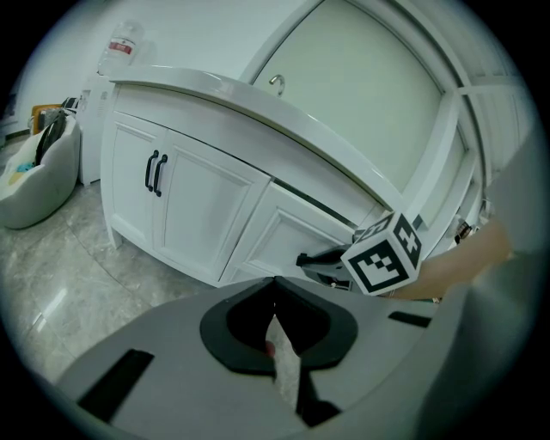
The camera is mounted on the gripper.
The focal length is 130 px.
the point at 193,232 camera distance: 14.2 in
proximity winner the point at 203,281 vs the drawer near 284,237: The drawer near 284,237
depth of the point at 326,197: 12.0 in
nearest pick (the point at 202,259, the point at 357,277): The point at 357,277
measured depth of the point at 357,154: 8.9 in
